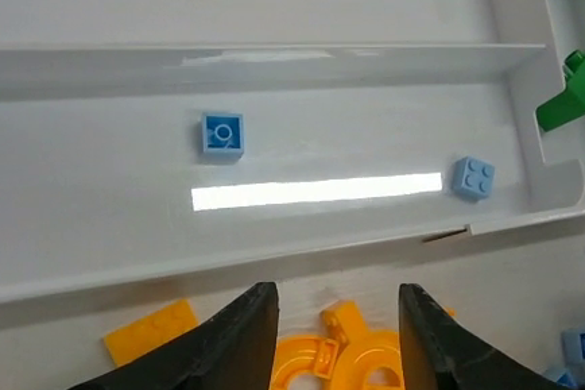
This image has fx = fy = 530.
For the blue brick at 582,347 to have a smaller x coordinate than the blue lego at 475,174, which way must the x-axis increase across the image: right or left? left
Sweeping a vertical line from the image's left edge toward its right, would it reach the orange curved lego at 303,354 before the blue brick at 582,347? yes
Suppose I flip the picture like a mirror. Where does the orange curved lego at 303,354 land relative to the blue lego at 475,174: left or right? right
